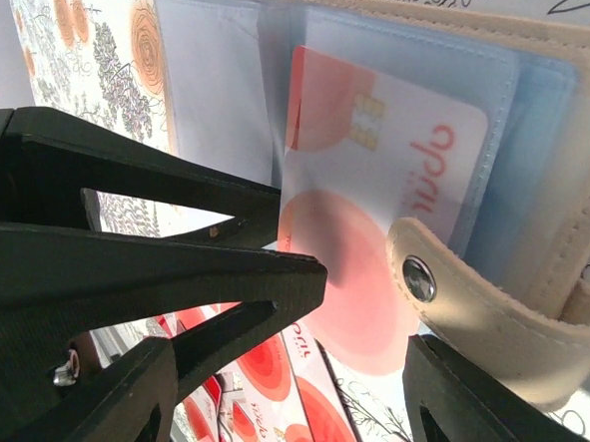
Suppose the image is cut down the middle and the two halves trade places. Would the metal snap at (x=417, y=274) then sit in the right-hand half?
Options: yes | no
no
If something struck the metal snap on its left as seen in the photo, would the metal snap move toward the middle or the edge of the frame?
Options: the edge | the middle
the edge
